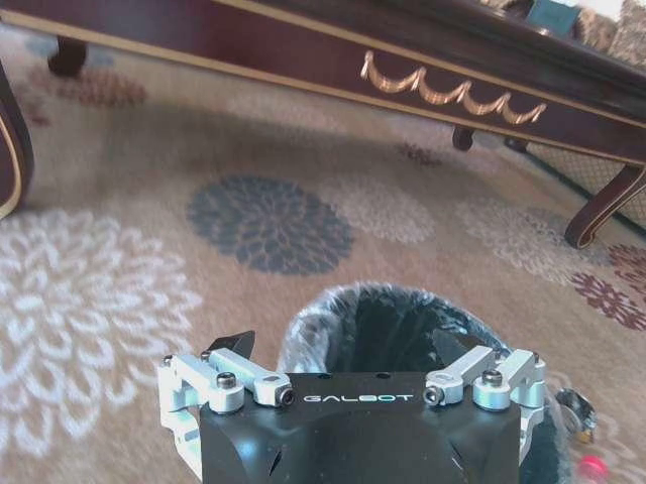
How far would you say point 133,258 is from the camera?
66.3cm

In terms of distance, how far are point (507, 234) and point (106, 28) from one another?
3.674 feet

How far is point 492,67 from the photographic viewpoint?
2.435 ft

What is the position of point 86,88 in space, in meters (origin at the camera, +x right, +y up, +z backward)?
(-0.676, 0.451, -1.115)

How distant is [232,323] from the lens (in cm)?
62.0

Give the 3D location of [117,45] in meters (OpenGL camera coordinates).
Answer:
(-0.287, 0.279, -0.545)

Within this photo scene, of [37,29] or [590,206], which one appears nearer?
[37,29]

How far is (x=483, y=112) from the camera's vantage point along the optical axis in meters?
0.811

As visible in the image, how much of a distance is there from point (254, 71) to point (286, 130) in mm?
719

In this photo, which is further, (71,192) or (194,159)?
(194,159)

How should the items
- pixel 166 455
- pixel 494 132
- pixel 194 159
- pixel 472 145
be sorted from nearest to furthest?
pixel 166 455 < pixel 494 132 < pixel 194 159 < pixel 472 145

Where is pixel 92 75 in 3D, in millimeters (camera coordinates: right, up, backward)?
(-710, 527, -1203)

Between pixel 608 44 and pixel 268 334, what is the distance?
81.30 inches

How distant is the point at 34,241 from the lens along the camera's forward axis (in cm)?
62.6

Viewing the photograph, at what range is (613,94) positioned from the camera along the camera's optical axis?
0.882 metres

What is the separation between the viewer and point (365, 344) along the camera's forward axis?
40.0 centimetres

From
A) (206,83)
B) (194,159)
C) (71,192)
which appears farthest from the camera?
(206,83)

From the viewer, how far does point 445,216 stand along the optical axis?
1175 millimetres

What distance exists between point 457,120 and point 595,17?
59.51 inches

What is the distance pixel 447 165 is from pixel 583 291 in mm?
689

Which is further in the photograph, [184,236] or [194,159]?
[194,159]

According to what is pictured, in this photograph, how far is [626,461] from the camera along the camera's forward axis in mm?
643

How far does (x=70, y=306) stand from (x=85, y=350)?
0.274 ft
